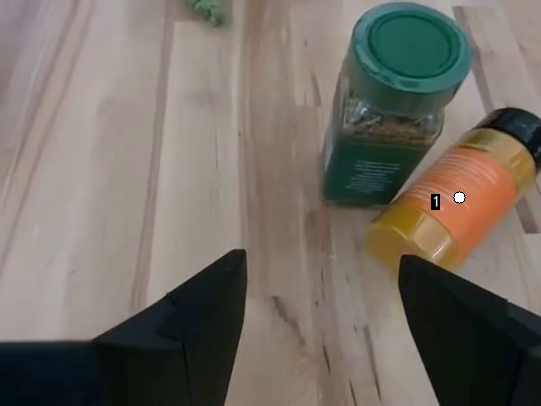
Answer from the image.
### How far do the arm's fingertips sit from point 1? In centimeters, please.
The separation between the fingertips and point 1 measures 10.1 cm.

